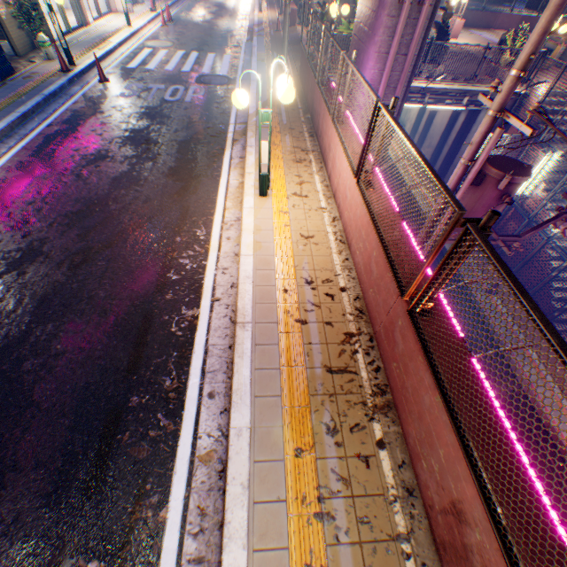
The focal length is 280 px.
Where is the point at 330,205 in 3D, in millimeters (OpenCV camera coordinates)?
(1013, -1676, 6059)

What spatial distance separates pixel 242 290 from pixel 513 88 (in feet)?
16.9

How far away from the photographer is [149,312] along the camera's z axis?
14.2 ft

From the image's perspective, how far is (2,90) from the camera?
8789 mm

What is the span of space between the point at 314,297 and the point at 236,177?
13.3 ft

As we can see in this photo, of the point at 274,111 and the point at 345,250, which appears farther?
the point at 274,111

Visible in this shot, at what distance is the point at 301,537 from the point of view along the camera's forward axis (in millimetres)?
2641

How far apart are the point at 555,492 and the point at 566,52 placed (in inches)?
815

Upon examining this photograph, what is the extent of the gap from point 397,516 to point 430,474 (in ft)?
1.82

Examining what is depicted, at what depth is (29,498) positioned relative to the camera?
2855 millimetres

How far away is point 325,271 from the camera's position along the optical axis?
4.84m

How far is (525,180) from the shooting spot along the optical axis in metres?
5.21

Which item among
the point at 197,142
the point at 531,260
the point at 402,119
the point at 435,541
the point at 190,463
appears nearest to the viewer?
the point at 435,541

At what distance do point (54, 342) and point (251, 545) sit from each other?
11.6 ft

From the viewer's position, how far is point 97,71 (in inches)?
438

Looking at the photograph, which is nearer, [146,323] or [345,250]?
[146,323]

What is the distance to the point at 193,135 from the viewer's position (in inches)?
324

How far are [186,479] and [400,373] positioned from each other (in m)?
2.63

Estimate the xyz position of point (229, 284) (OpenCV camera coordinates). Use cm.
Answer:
(-92, 2, 476)

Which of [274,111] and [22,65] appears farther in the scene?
[22,65]

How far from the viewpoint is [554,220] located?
21.0 feet

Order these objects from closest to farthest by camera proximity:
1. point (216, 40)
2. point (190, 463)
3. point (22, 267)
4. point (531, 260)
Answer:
point (190, 463), point (22, 267), point (531, 260), point (216, 40)

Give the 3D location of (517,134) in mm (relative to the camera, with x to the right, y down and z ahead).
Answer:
(11029, -7026, 13344)
